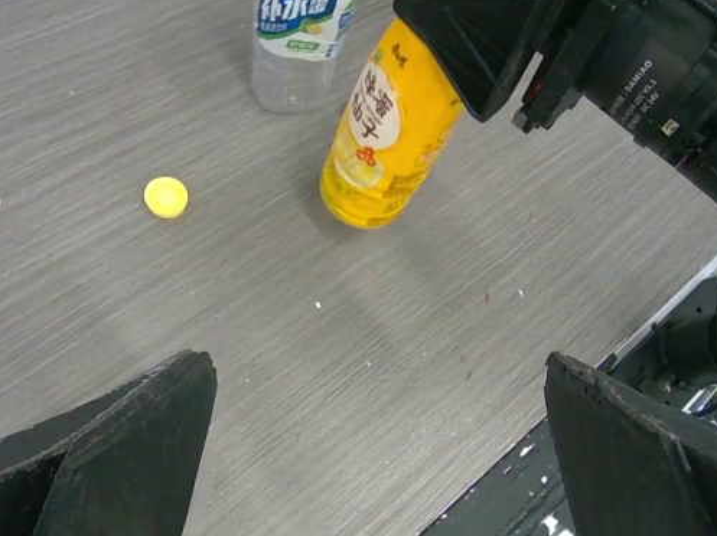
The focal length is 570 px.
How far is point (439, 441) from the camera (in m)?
0.456
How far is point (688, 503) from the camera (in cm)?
7.9
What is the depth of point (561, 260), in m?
0.538
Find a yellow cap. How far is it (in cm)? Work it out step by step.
Position in the image: (165, 193)
Opposite edges: (144, 197), (188, 197)
Size in the image = 188 − 144 = 44 px
True size ≈ 3.1 cm
Depth = focal length × true size ÷ size in the image = 570 × 3.1 ÷ 44 = 40.2 cm
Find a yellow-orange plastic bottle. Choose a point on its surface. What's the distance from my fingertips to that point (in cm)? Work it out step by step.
Where the fingertips would meet: pixel (379, 366), depth ≈ 14.9 cm
Yellow-orange plastic bottle: pixel (406, 107), depth ≈ 32.0 cm
Ahead = object depth − fingertip depth = 32.0 − 14.9 = 17.1 cm
Right of the fingertips ≈ 1.1 cm
Down from the fingertips ≈ -12.6 cm
Straight-line distance = √(ahead² + right² + down²) = √(17.1² + 1.1² + (-12.6)²) = 21.3 cm
